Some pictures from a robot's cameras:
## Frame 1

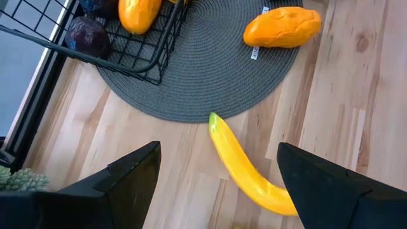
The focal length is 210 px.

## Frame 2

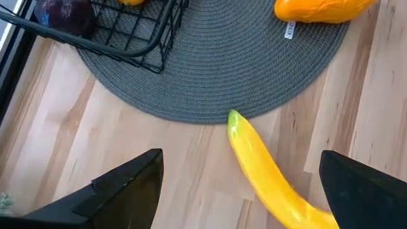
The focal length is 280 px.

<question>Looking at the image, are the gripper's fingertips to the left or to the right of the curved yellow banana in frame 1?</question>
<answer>left</answer>
